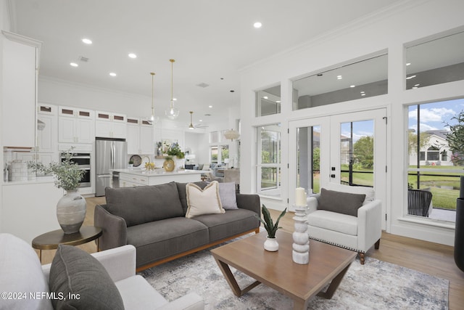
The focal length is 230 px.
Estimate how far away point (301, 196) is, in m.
1.747
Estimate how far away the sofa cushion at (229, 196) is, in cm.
322.1
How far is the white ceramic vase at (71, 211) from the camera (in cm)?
198.1
